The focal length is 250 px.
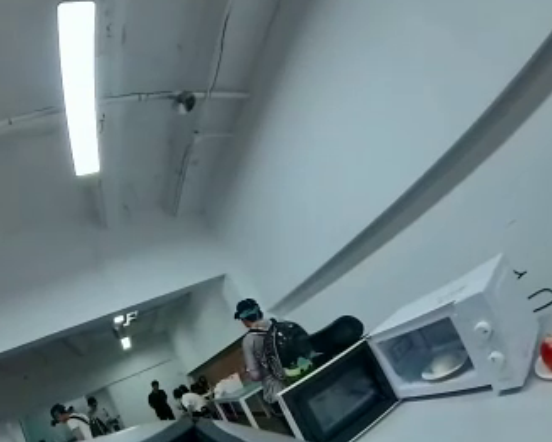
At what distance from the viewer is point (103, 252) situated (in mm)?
2437

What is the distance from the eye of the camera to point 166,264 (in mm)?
2728

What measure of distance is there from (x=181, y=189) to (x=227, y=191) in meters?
0.53

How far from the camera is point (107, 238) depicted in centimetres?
255.7

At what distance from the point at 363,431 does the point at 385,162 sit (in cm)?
147.6

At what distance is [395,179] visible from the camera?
1629 mm

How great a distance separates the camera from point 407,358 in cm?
83.8

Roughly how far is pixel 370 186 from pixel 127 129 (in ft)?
6.72

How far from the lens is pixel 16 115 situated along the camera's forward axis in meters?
1.34

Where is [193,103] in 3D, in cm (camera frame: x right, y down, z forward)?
(-58.7, -93.2, 192.3)

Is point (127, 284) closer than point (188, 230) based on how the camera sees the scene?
Yes

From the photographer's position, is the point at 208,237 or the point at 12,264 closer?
the point at 12,264

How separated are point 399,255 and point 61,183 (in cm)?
306.2

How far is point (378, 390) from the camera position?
0.71 meters

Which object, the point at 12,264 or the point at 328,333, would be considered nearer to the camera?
the point at 328,333

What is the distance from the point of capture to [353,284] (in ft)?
6.96

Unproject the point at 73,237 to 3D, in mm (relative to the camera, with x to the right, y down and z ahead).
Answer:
(-2275, 56, 2354)
